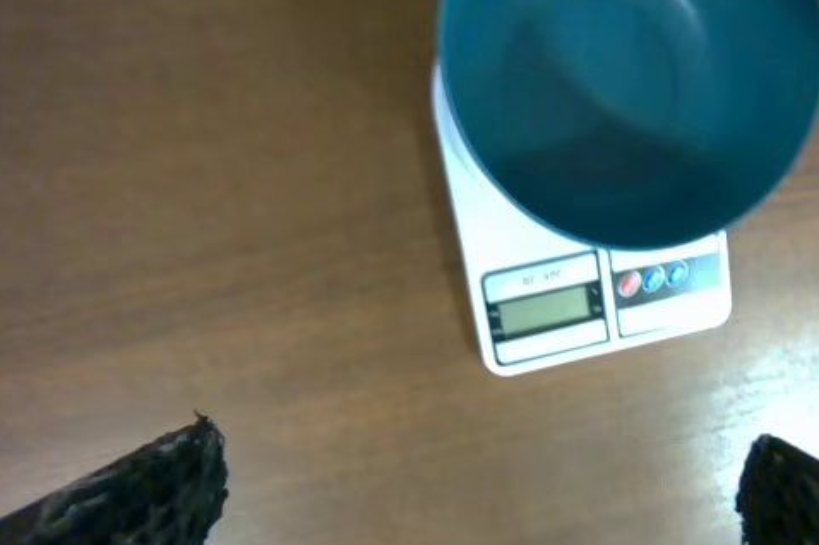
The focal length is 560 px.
Imagine arms parked at each side of the frame. Which arm, left or right, would need to stretch more to reach the white scale at (573, 300)?
[a] right
[b] left
b
With the least rotation, the arm should get the blue bowl at (634, 64) off the edge of the image. Should the camera yaw right or left?
[a] left
[b] right
a
